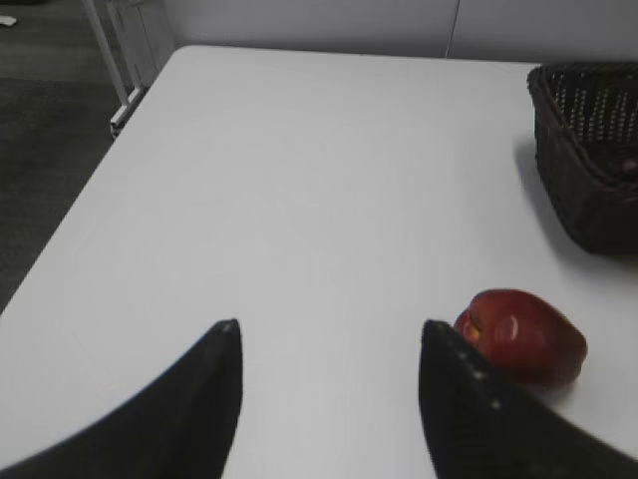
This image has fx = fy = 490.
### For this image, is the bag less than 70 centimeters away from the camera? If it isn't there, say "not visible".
not visible

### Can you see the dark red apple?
yes

